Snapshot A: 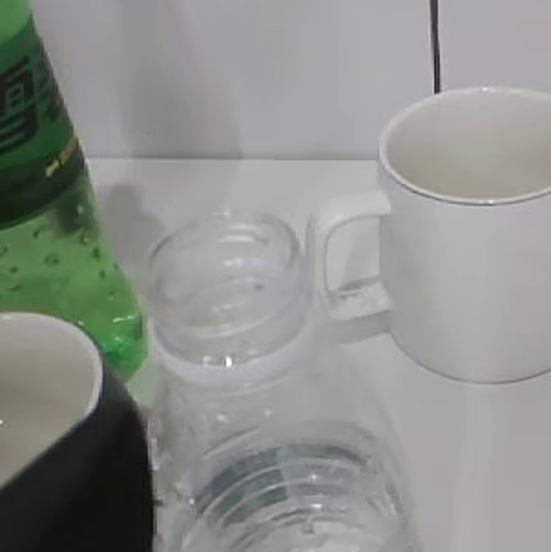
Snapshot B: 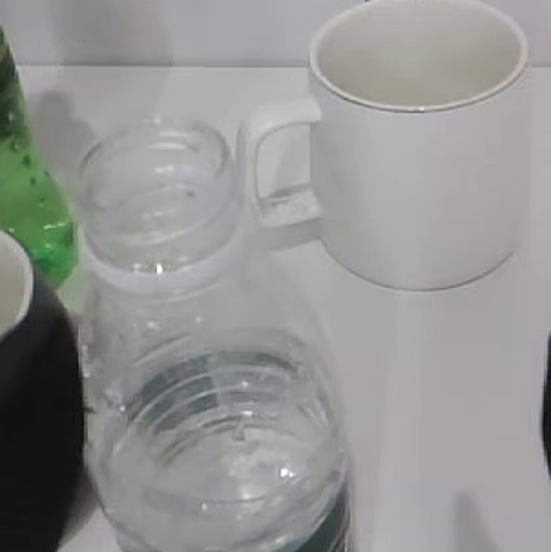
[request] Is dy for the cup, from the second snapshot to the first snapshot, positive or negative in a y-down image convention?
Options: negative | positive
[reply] positive
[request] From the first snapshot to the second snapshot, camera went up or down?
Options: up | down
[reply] down
